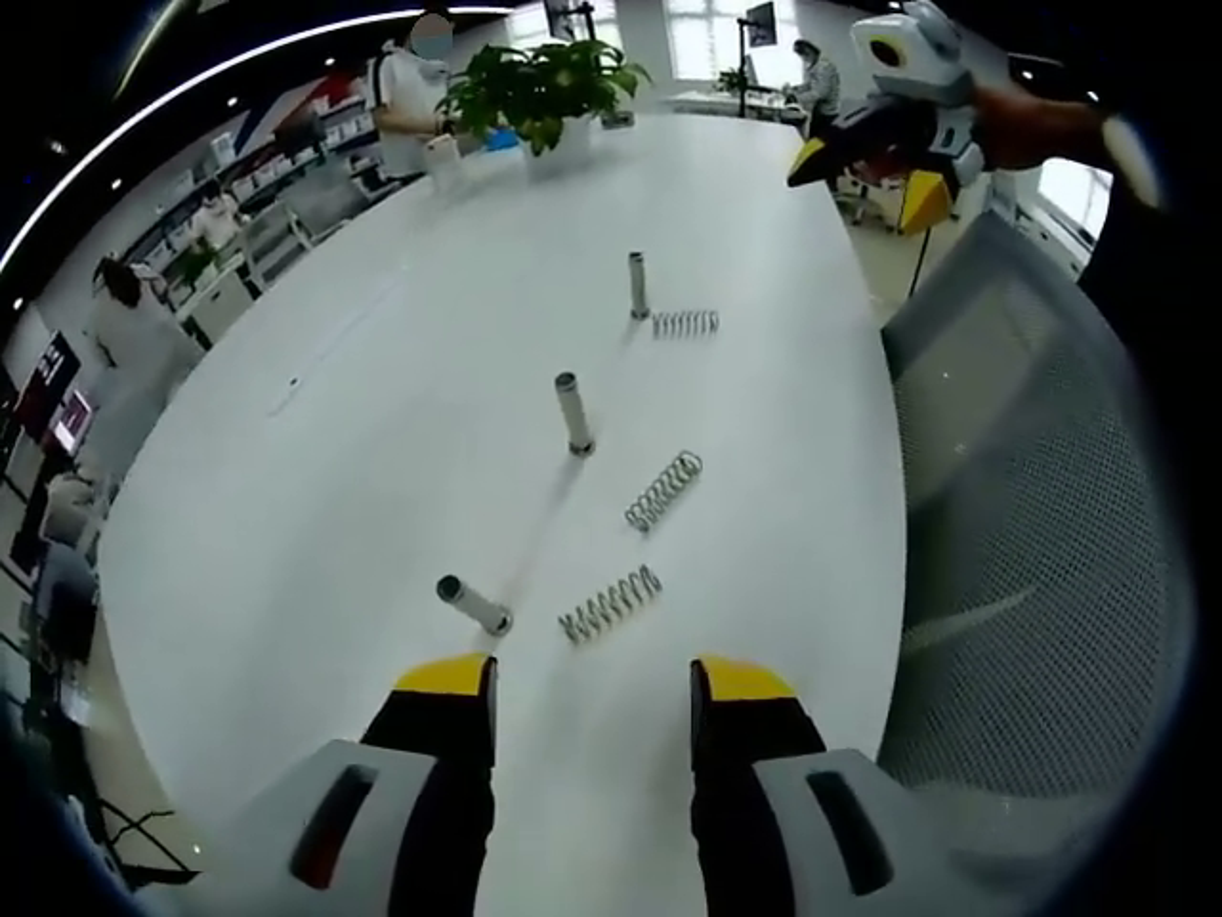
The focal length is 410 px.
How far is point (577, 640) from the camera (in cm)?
18.8
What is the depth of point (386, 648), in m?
0.195
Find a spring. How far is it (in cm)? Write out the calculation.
Location: (600, 612)
Edges: (565, 634), (658, 577)
Apparent size = sqrt((658 - 565)^2 + (634 - 577)^2) = 109 px
True size ≈ 5.5 cm
Depth = focal length * true size / apparent size = 410 * 5.5 / 109 = 20.7 cm
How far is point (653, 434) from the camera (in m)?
0.251
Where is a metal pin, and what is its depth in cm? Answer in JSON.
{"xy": [566, 383], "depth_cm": 20.6}
